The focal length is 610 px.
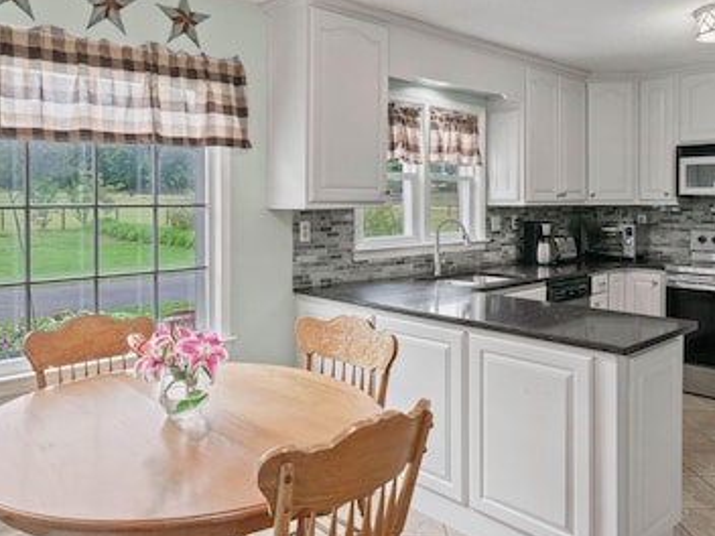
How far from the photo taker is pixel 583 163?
5.03 m

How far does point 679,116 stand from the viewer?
15.7 ft

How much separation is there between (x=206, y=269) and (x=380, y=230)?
50.4 inches

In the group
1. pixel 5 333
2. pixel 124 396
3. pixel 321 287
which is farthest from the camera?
pixel 321 287

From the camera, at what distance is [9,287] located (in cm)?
244

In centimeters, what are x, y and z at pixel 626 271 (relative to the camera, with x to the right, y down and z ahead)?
(196, 1, 470)

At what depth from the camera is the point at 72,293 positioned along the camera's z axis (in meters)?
2.63

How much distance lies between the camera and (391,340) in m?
2.15

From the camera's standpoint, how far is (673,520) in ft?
8.32

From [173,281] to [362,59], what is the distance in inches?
59.2

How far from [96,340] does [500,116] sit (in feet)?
10.8

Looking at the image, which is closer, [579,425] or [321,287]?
[579,425]

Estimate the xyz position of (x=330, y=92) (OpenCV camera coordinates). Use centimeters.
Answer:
(-14, -89, 306)

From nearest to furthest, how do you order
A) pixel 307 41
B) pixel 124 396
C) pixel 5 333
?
pixel 124 396 → pixel 5 333 → pixel 307 41

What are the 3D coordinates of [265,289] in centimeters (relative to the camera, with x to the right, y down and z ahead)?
(-50, 11, 323)

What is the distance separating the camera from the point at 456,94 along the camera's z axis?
4.30m

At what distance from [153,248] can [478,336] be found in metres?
1.54

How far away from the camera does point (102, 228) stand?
2686 mm

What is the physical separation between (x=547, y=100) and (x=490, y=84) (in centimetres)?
73

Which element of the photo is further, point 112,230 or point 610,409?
point 112,230

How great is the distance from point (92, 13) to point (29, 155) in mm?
667

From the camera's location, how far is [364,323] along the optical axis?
7.47ft

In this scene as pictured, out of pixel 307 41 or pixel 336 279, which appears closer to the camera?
pixel 307 41
